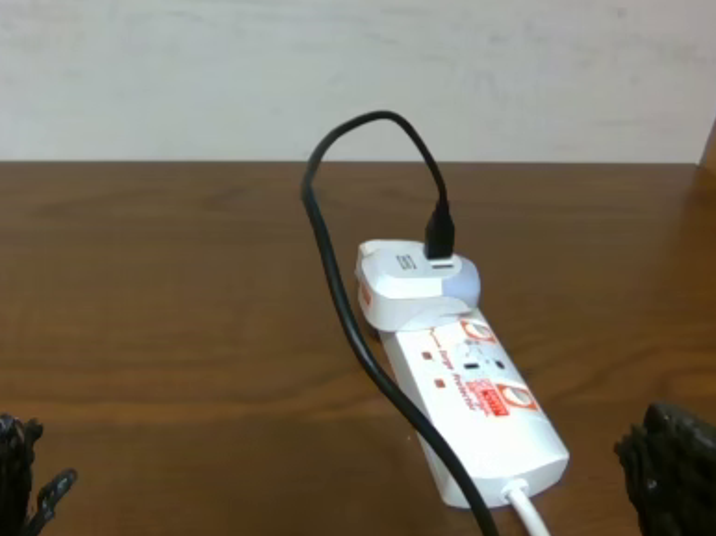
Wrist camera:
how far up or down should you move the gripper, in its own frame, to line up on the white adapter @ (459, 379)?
You'd move 12.8 centimeters down.
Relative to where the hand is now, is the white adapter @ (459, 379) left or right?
That's right.
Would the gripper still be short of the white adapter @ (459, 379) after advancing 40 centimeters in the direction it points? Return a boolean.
False
